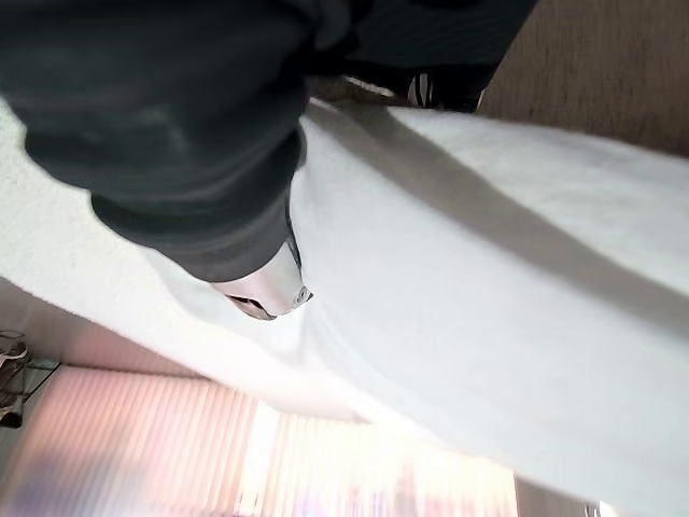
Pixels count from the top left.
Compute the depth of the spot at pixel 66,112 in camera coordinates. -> ~10 cm
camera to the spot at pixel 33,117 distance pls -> ~11 cm
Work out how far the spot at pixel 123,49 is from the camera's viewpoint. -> ~9 cm
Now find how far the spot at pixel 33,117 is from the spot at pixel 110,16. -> ~5 cm
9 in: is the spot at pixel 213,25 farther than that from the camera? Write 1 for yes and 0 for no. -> 0
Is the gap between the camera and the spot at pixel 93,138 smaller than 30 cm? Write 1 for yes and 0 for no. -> 1
